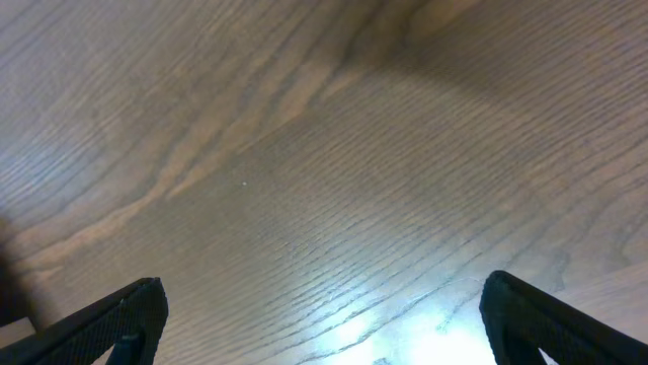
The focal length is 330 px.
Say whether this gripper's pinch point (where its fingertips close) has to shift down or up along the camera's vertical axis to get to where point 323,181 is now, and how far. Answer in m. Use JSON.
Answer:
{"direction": "up", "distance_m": 0.034}

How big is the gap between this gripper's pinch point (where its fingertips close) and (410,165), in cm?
14.3

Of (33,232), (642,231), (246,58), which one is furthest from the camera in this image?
(33,232)

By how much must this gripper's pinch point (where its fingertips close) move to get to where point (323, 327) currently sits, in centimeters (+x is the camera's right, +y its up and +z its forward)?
(0.2, -7.4, 14.8)

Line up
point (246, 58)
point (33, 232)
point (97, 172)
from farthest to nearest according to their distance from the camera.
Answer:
1. point (33, 232)
2. point (97, 172)
3. point (246, 58)

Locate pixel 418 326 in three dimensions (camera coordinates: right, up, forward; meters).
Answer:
(0.067, -0.100, 0.224)

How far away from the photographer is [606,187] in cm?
18.9

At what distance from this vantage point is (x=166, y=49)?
0.858 feet

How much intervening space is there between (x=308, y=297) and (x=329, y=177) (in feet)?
0.298

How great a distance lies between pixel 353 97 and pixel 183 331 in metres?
0.236

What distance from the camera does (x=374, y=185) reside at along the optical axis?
0.738 ft

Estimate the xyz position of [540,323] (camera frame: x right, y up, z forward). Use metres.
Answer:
(0.048, -0.031, 0.071)

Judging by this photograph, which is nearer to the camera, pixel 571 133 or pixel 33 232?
pixel 571 133

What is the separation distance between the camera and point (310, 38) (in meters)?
0.230

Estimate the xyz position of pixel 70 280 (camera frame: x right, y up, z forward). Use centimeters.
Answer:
(-23.7, -9.4, 30.8)

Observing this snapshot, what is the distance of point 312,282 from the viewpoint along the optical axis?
24.2 centimetres

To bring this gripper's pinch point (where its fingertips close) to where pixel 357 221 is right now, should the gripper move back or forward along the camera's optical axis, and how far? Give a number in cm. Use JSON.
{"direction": "forward", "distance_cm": 13.5}

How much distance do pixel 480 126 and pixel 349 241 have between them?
0.114 metres

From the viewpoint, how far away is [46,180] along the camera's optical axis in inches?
12.07

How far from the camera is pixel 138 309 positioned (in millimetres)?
82

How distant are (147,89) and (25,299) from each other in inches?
9.94

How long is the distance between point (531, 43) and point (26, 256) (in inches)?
18.15

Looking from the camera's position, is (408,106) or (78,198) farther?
(78,198)

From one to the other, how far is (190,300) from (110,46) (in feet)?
0.737

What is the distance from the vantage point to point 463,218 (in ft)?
0.692

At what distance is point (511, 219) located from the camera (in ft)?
0.667
